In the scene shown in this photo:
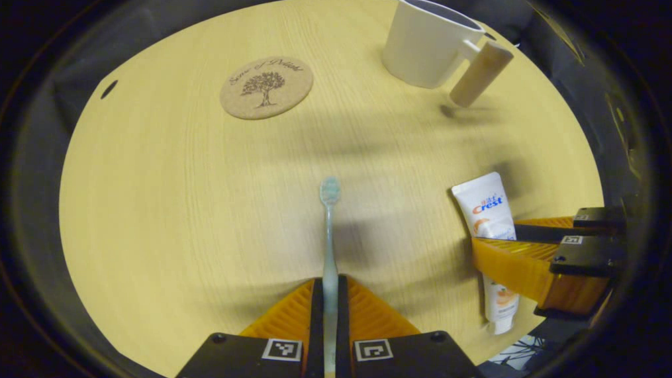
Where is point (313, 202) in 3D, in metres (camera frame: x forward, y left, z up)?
(0.148, 0.016, -0.011)

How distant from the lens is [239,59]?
0.578ft

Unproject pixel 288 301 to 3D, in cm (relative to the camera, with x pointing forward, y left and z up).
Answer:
(10.3, 2.7, -7.3)

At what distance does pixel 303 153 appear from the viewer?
0.510 feet

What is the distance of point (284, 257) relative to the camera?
139mm

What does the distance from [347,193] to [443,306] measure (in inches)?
5.32

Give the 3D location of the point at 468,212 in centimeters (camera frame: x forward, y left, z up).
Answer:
(14.1, -10.3, -2.0)

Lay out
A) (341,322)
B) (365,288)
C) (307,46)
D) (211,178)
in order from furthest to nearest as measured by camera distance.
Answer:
1. (307,46)
2. (211,178)
3. (365,288)
4. (341,322)

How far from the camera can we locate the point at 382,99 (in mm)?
169

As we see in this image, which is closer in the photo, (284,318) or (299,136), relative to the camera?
(284,318)

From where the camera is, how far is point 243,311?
0.127 metres

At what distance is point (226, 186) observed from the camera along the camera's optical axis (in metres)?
0.148

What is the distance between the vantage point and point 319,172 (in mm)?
153

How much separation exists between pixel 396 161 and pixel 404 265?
0.090 meters

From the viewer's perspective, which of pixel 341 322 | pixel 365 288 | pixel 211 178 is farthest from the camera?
pixel 211 178

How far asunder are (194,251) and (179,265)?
25 millimetres

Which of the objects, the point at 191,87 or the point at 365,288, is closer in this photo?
the point at 365,288

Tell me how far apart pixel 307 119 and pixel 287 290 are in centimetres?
15.0

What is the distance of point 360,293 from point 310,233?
0.058m

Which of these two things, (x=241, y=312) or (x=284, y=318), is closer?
(x=284, y=318)

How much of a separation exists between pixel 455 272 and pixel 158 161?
0.291 metres

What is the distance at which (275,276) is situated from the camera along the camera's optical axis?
0.135 m

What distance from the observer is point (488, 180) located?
5.66 inches
